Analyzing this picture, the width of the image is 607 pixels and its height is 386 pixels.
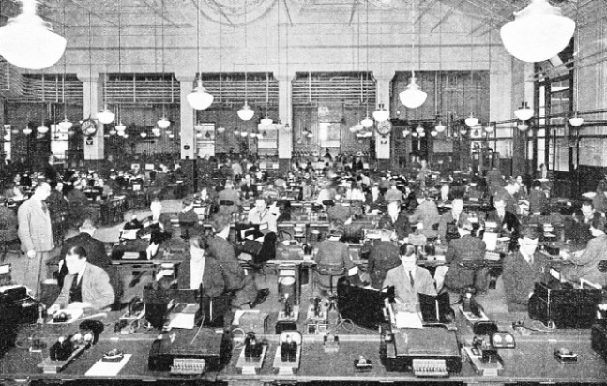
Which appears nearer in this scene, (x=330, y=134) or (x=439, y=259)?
(x=439, y=259)

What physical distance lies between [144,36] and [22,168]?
23.1ft

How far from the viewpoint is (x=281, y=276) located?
7.48 m

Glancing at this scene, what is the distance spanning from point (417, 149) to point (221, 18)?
30.8ft

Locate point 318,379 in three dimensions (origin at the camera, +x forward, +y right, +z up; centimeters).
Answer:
(397, 10, -125)

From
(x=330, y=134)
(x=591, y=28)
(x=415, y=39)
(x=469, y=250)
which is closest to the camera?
(x=469, y=250)

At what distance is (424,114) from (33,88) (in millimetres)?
15245

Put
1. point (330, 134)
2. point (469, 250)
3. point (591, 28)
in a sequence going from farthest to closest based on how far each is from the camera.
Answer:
1. point (330, 134)
2. point (591, 28)
3. point (469, 250)

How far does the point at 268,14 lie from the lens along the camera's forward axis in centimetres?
2130

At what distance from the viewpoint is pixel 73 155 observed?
24.7 meters

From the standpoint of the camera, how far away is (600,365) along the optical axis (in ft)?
13.5

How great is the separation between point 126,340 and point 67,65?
64.1 feet

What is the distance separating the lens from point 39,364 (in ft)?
13.4

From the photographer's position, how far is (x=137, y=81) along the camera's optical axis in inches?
912

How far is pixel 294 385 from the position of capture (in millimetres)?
4023

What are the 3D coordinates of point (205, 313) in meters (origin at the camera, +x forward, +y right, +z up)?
(4.47, -0.74, -0.91)

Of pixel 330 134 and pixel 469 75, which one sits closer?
pixel 469 75

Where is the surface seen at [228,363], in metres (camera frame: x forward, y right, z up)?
(4.15, -0.52, -1.20)

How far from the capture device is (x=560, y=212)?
40.5ft

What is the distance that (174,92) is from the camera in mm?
23297

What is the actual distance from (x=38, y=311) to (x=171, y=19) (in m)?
18.2

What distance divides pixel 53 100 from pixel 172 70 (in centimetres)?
546

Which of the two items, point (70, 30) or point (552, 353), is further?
point (70, 30)
